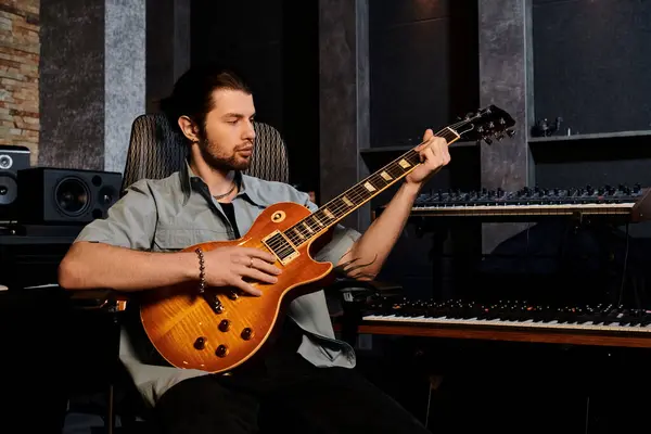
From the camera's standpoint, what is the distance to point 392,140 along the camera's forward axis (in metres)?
4.58

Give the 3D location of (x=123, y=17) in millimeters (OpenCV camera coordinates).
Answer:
(-1442, -1419, 4844)

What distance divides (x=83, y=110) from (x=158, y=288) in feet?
11.3

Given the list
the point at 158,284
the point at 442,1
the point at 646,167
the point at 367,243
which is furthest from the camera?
the point at 442,1

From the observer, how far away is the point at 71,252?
5.78ft

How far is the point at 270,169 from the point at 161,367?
887 mm

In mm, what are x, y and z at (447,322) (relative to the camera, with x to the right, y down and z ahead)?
(414, 358, 2303)

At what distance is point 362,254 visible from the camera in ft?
6.56

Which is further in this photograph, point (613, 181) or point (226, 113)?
point (613, 181)

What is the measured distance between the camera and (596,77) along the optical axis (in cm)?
393

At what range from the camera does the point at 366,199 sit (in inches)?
74.7

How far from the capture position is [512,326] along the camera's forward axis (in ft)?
7.22

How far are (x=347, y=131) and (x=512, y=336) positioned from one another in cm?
249

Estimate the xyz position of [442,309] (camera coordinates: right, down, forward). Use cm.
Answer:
(43, 34, 250)

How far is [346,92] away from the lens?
446 cm

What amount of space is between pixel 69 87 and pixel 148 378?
3764 mm

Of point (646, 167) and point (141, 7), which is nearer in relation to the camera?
point (646, 167)

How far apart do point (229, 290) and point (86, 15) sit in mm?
3770

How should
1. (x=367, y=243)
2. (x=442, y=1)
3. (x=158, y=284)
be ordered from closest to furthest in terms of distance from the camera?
(x=158, y=284) < (x=367, y=243) < (x=442, y=1)

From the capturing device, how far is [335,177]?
4465 mm

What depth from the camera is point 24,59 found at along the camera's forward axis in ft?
17.2

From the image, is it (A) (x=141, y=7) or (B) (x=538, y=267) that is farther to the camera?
(A) (x=141, y=7)

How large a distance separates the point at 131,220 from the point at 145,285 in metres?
0.25
